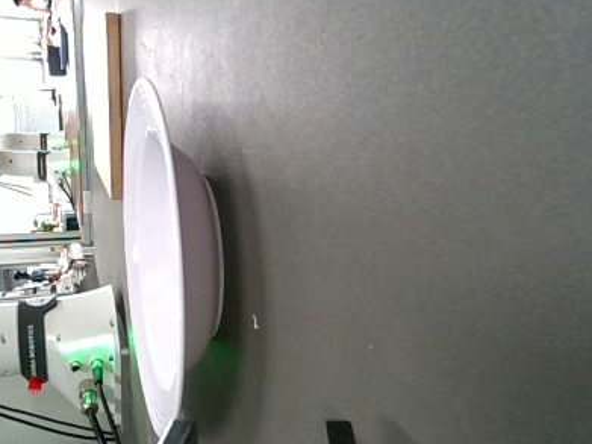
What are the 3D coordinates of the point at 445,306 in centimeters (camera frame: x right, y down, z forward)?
(3.6, 2.1, 14.3)

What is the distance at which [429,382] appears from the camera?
0.491 feet

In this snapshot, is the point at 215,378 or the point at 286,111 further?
the point at 215,378

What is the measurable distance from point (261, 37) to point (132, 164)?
0.660 ft

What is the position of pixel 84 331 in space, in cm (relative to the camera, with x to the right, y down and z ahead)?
(-31.5, 16.2, 85.4)

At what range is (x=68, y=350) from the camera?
0.840m

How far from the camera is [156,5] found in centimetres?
48.5

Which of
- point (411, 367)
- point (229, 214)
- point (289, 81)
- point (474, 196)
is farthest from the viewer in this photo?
point (229, 214)

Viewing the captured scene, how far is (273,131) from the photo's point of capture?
24.6cm

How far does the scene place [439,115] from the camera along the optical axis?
14.3 centimetres

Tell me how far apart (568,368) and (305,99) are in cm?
13.7

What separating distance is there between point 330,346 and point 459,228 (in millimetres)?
82

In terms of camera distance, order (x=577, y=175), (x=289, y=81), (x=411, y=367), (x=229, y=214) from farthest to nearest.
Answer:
(x=229, y=214)
(x=289, y=81)
(x=411, y=367)
(x=577, y=175)

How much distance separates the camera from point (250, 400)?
0.291 meters

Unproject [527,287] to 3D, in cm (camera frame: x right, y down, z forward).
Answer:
(4.7, 1.3, 11.8)

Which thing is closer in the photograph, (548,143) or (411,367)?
(548,143)

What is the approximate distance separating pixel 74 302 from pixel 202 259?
666 millimetres

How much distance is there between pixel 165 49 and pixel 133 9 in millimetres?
187

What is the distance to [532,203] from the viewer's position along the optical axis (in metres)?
0.117

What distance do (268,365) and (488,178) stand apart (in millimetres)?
164

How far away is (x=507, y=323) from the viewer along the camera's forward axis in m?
0.123

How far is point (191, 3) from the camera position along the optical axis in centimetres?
37.1

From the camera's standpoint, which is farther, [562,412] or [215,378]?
[215,378]
